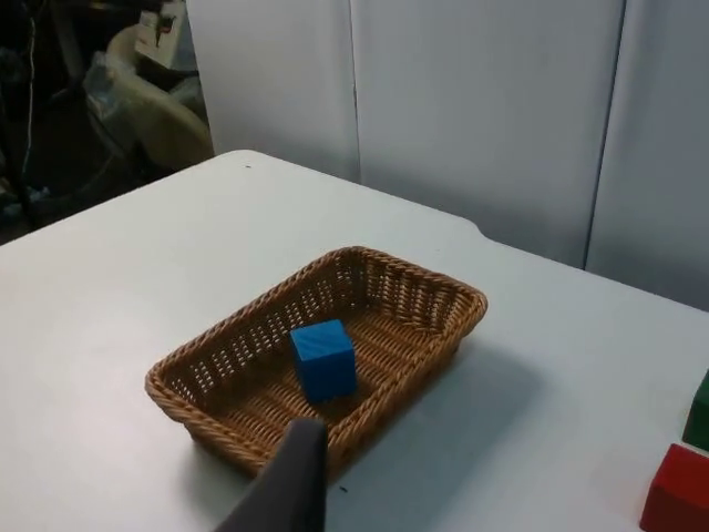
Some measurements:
> How far away from the viewer does the spot at column 471, row 468 sit, in centimeters?
Seen from the camera, the spot at column 471, row 468 lies at a depth of 57.1 cm.
> distance from camera to the spot at column 74, row 196, in centimeters?
Relative to the camera, the spot at column 74, row 196 sits at a depth of 284.8 cm.
> Is the spot at column 390, row 175 nearer to the point the photo was taken from than the spot at column 184, row 39? Reply YES or NO.
YES
> What's the distance to the spot at column 259, row 190 from the camera position, in centimeters?
The picture puts the spot at column 259, row 190 at a depth of 107.3 cm.
